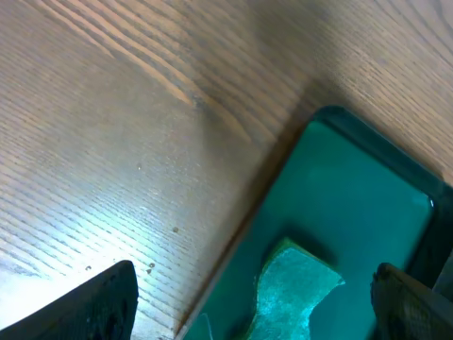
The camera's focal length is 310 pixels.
so is the green sponge left of the tool tip or what
no
so is the green tray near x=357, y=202 left of the tool tip or what
no
What is the forward (approach-axis) distance from the jaw tips to the green sponge? Give it in centimetres.
12.7 centimeters
Quick check: fingertips to the green tray, along the approach axis, how far? Give it in centimetres.
19.4 centimeters
